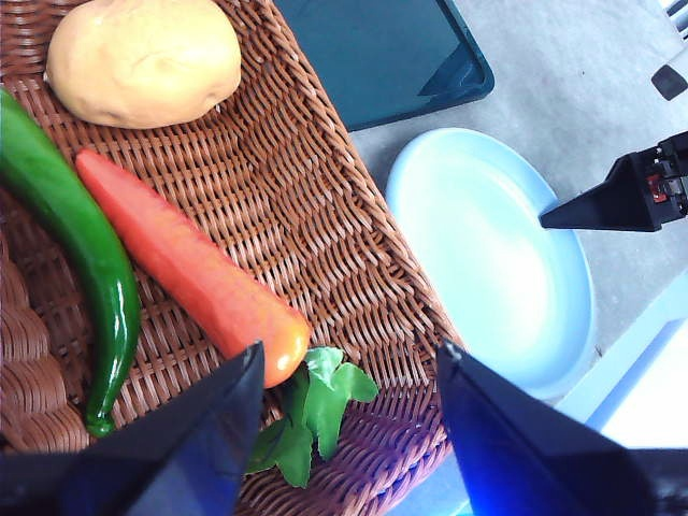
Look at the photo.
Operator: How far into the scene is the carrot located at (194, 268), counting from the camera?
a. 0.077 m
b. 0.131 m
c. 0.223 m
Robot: c.
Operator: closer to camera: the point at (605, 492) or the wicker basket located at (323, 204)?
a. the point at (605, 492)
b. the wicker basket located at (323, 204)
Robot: a.
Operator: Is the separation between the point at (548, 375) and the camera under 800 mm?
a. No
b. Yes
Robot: b.
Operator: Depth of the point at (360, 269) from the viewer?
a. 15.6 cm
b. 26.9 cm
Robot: b.
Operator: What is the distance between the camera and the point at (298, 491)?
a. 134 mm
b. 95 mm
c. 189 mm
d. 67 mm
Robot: d.
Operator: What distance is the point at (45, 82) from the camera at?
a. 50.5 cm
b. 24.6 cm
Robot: b.
